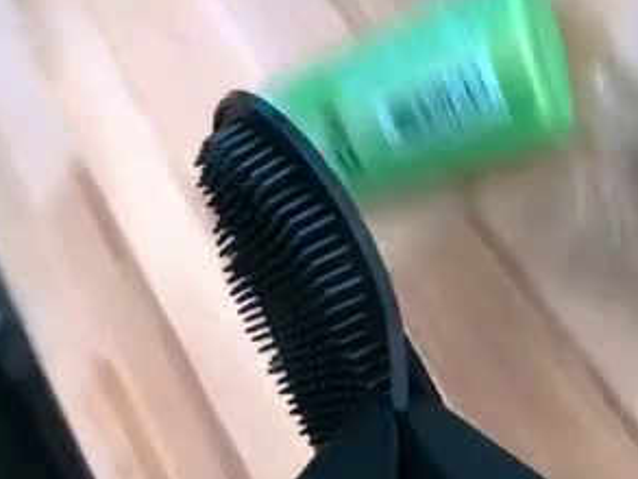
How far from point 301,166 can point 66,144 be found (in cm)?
23.3

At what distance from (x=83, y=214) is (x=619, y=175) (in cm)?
22.9

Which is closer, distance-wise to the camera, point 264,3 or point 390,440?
point 390,440

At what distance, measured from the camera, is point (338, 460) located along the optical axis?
0.079 meters

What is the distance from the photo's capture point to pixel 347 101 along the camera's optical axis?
0.182m

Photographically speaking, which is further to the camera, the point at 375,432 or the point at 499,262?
the point at 499,262

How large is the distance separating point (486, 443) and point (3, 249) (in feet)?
1.099

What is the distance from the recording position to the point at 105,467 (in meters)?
0.316

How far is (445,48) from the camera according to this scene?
0.166 m

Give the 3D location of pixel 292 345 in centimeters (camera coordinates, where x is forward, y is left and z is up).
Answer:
(11.9, 0.4, -1.8)

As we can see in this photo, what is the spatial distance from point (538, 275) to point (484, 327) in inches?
0.83

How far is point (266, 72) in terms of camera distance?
0.776 feet

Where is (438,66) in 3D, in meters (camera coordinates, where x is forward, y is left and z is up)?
(0.167, -0.028, 0.040)

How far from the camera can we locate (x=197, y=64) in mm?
259

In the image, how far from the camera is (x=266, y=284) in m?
0.122

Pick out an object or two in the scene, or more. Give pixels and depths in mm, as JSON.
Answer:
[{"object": "black round brush", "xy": [290, 299], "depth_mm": 118}]

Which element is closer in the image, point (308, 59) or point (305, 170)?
point (305, 170)

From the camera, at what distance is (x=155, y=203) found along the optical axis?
279 mm
